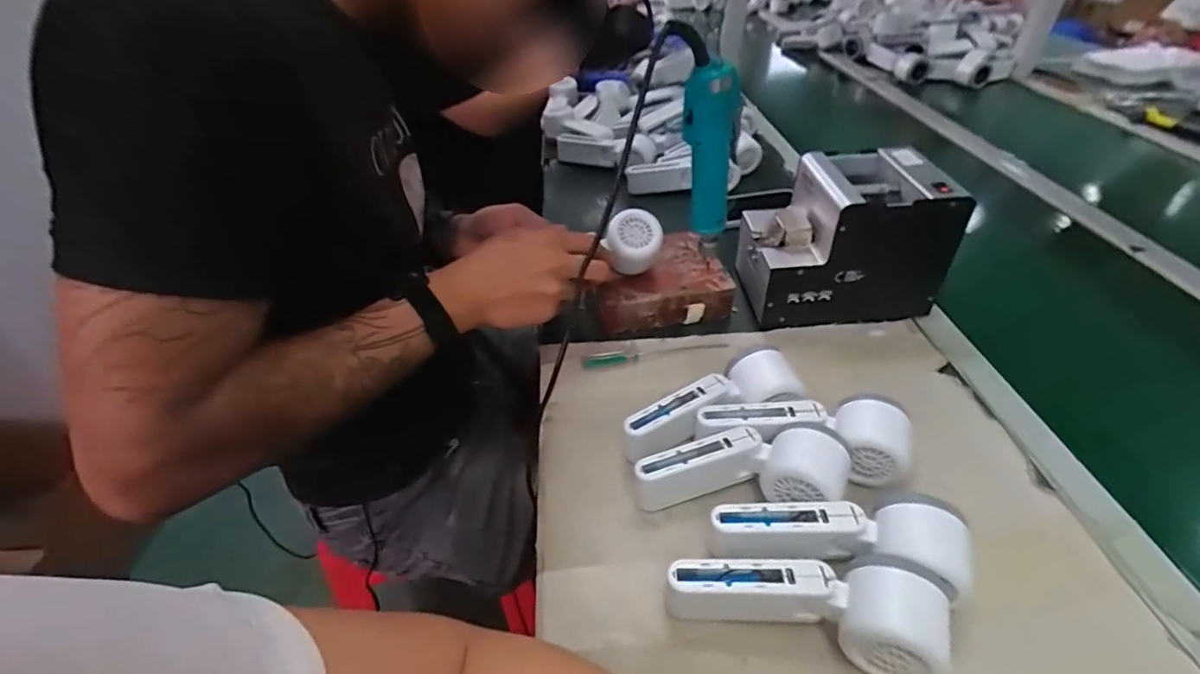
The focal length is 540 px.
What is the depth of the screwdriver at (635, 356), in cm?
55.5
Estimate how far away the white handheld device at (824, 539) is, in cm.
37.7
